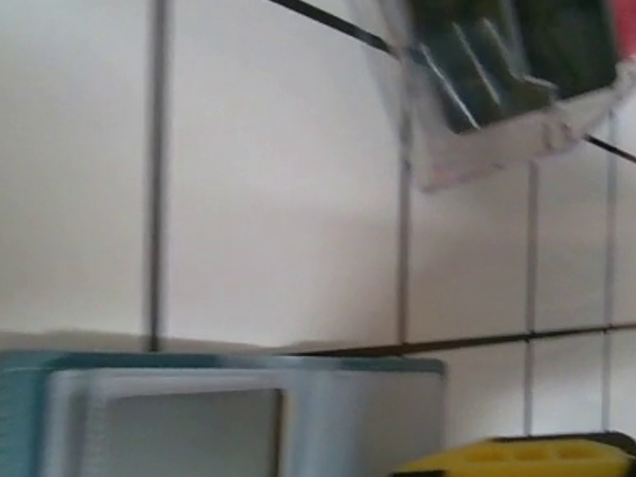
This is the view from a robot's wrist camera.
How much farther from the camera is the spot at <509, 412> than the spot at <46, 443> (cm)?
16.1 cm
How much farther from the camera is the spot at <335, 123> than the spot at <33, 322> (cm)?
7.3 cm
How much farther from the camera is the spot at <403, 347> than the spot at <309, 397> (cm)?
4.7 cm
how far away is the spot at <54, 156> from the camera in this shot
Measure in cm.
13.2 cm
